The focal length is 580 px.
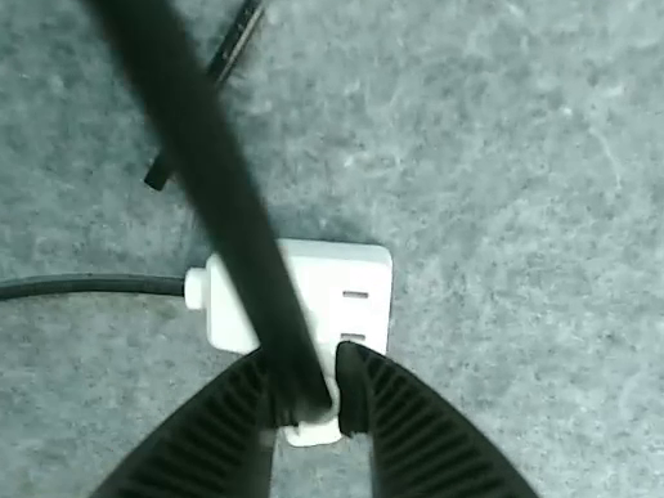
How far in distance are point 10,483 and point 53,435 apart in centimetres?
2.6

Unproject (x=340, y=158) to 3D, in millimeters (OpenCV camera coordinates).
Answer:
(2, -24, 156)

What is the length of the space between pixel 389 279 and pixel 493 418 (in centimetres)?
6.4

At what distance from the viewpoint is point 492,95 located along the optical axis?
0.15 metres

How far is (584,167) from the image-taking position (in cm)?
15.2

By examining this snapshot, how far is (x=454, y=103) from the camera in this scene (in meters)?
0.15

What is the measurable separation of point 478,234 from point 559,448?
0.248 feet

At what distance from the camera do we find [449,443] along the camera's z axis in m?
0.09

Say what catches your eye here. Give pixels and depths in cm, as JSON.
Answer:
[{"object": "white outlet socket", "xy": [310, 285], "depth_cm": 14.9}, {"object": "white plug", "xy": [310, 426], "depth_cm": 12.5}]

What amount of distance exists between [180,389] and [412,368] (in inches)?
2.83

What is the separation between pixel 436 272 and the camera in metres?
0.16

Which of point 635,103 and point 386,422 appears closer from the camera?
point 386,422

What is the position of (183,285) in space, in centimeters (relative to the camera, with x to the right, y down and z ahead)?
(-4.3, 1.0, 17.0)

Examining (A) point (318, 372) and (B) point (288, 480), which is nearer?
(A) point (318, 372)

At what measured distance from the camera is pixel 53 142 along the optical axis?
16.1cm

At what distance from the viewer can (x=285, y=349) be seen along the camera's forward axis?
12.0 cm

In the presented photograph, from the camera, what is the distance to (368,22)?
0.15 meters
